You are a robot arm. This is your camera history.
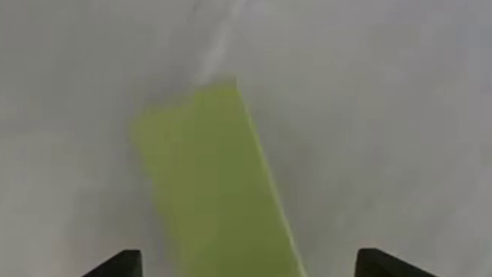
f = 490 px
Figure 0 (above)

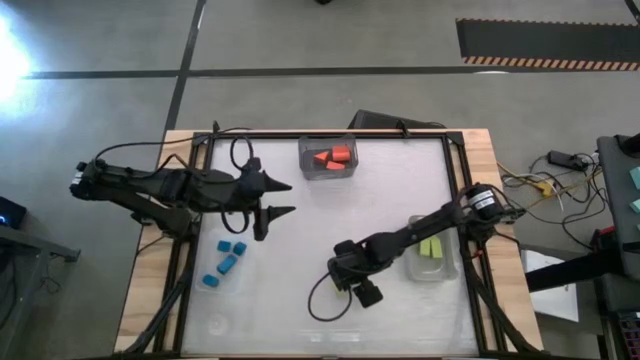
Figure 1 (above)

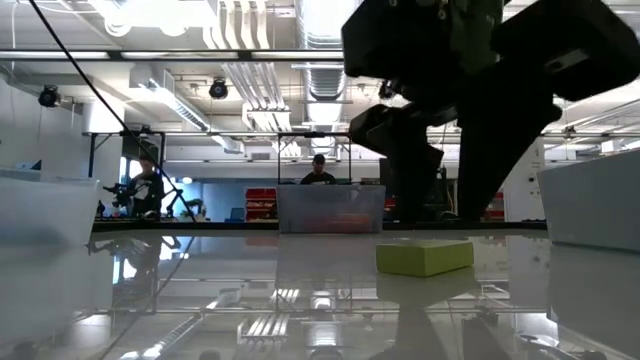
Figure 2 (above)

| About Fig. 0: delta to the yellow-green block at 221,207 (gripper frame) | left 0.9 centimeters, up 1.0 centimeters, forward 1.7 centimeters |
